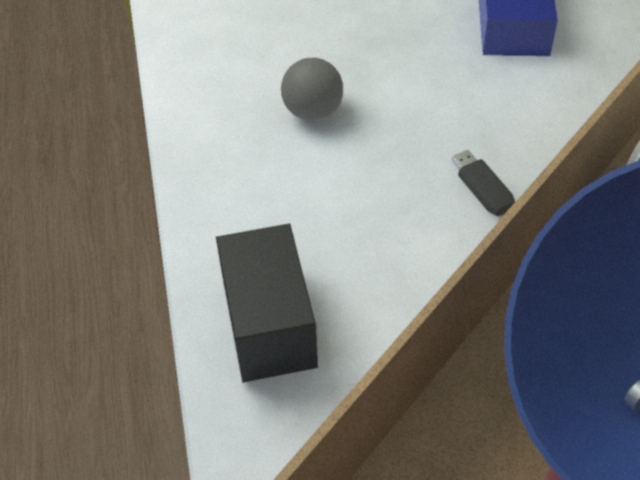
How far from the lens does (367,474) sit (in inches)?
19.25

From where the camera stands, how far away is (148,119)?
0.649 meters

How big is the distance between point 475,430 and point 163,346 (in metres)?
1.047

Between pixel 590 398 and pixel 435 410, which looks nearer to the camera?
pixel 590 398

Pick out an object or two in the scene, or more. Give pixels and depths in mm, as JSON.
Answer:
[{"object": "plug", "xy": [483, 183], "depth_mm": 595}]

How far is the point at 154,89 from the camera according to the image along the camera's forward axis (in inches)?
26.23

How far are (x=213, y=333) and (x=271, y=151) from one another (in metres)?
0.137

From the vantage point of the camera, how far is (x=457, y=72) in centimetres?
66.9

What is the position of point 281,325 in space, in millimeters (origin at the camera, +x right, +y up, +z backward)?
(-19, -42, -496)

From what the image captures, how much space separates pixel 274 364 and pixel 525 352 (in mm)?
133

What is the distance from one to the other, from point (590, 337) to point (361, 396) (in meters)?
0.117

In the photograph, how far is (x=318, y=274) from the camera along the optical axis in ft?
1.865

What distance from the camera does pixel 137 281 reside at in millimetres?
1576

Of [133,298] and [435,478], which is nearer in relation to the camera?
[435,478]

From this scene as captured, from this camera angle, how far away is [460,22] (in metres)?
0.701

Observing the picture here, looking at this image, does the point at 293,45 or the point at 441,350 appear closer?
the point at 441,350

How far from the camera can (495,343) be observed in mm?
534

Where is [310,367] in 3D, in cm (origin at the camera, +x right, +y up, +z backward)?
(-0.5, -6.7, -52.7)
